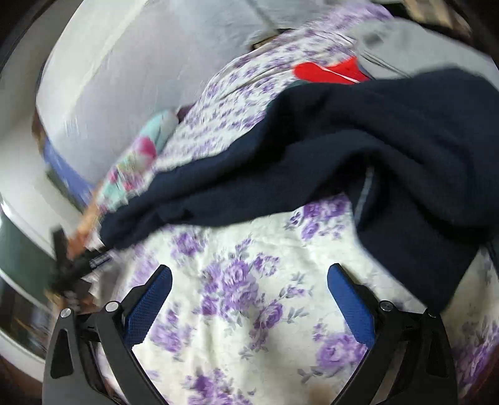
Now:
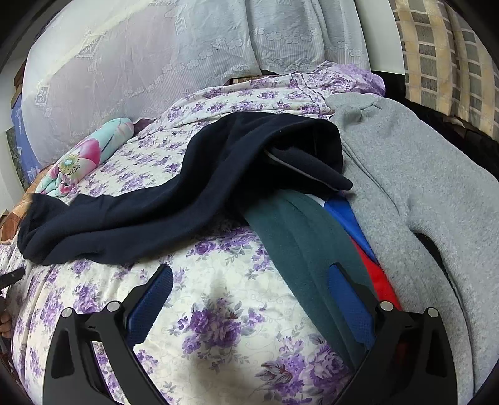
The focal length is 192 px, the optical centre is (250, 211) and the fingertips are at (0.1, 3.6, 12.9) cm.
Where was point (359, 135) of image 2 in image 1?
[385, 52]
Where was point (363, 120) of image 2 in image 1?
[383, 41]
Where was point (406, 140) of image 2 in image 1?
[420, 49]
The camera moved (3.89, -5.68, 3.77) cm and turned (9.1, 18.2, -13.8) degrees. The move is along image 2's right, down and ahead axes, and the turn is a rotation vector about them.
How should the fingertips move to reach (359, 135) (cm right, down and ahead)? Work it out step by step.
Match in image 1: (385, 52)
Lens distortion: too large to triangulate
Depth ≈ 19.4 cm
Right of the camera ≈ 13.3 cm
Down from the camera ≈ -9.4 cm
From the fingertips = (right, down, depth) - fingertips = (13.3, -9.4, 19.4) - (0.1, 3.6, 12.9) = (13.2, -13.0, 6.5) cm
Between the fingers? no
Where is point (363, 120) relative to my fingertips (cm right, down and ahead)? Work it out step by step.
Match in image 1: (383, 41)
Lens distortion: too large to triangulate
Depth ≈ 21.1 cm
Right of the camera ≈ 15.6 cm
Down from the camera ≈ -12.6 cm
From the fingertips = (right, down, depth) - fingertips = (15.6, -12.6, 21.1) - (0.1, 3.6, 12.9) = (15.5, -16.2, 8.2) cm
Between the fingers? no
